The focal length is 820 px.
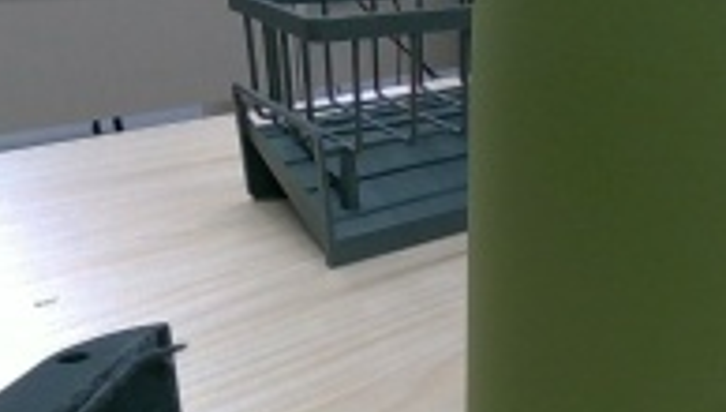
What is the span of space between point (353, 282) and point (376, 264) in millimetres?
19

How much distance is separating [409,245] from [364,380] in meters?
0.11

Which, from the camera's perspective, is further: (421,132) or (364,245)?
(421,132)

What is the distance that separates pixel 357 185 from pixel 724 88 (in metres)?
0.28

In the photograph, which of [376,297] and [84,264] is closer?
[376,297]

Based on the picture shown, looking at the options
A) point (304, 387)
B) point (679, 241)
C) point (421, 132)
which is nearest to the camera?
point (679, 241)

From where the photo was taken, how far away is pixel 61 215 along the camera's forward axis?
0.43 metres

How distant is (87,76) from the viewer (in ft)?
5.46

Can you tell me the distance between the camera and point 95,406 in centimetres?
7.9

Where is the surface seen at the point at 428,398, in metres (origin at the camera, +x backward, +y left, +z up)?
(-0.265, -0.022, -0.064)

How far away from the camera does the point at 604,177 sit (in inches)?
4.06

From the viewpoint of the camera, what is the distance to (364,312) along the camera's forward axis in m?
0.32

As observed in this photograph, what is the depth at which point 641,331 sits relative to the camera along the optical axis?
0.353 feet

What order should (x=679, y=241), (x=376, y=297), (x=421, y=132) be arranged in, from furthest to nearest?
(x=421, y=132) → (x=376, y=297) → (x=679, y=241)

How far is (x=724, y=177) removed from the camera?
0.10 metres

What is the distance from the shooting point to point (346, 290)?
34.0cm

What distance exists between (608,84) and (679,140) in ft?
0.04

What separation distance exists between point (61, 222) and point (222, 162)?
0.11 m

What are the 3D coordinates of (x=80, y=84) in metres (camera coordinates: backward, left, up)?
(-1.660, 0.513, 0.220)

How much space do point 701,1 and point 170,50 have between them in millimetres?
1696

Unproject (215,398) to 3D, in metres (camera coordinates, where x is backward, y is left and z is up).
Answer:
(-0.272, 0.047, -0.063)

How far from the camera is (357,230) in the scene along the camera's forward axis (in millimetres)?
359

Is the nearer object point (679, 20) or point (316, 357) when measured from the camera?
point (679, 20)
